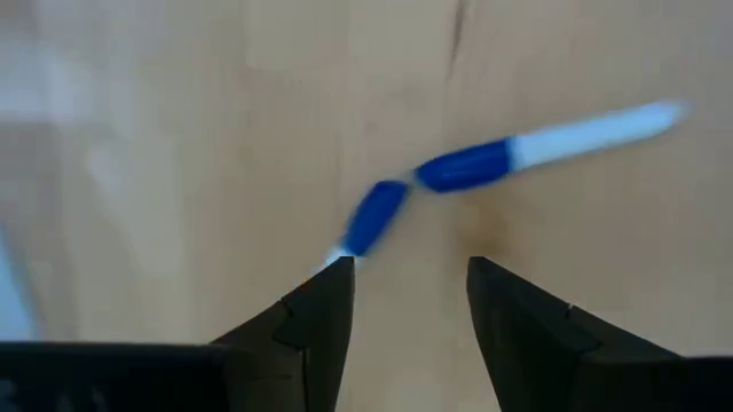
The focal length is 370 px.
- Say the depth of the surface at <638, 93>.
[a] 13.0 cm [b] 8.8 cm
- [a]
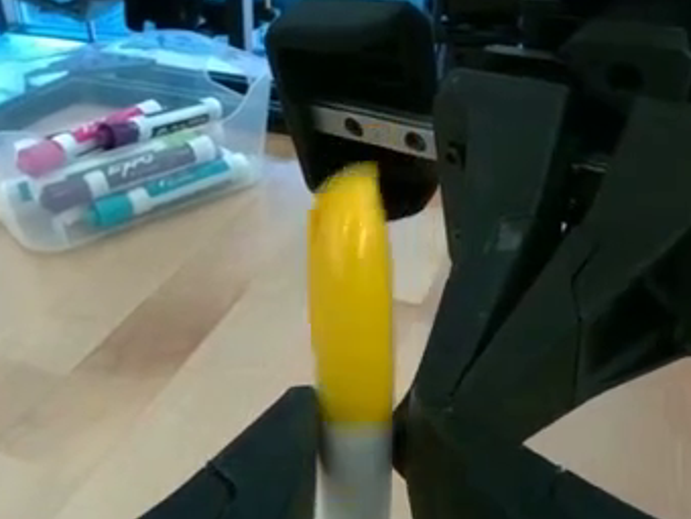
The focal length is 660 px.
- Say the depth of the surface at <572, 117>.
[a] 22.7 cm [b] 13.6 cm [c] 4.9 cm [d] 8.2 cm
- [b]
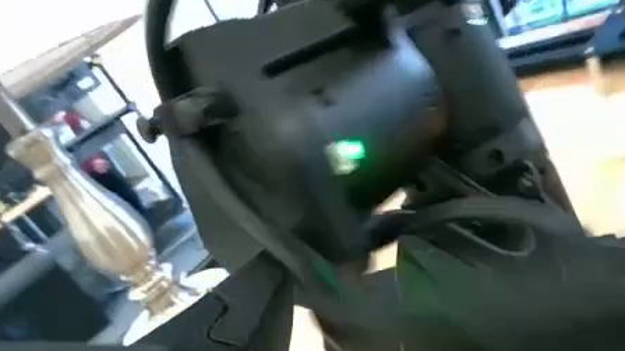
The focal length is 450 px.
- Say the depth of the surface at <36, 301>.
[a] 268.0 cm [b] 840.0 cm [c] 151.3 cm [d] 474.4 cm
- [a]
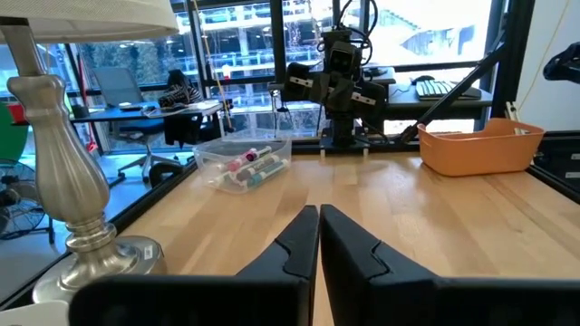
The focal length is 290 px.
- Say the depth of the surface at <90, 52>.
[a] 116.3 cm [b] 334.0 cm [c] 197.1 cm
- [b]
